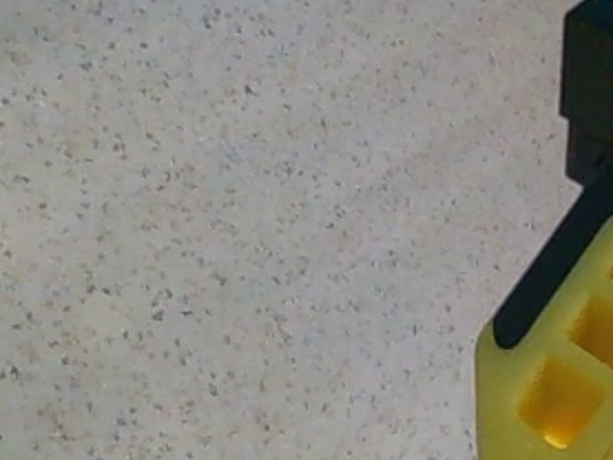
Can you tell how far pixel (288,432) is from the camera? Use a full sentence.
Pixel (288,432) sits 34.6 cm from the camera.
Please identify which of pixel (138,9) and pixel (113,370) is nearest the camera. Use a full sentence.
Weighing pixel (138,9) against pixel (113,370) for camera distance, the nearer is pixel (113,370).
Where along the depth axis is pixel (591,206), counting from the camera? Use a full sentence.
The depth of pixel (591,206) is 12.5 cm.
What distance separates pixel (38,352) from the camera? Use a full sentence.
The camera depth at pixel (38,352) is 29.3 cm.
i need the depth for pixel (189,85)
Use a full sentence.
The camera depth at pixel (189,85) is 36.1 cm.
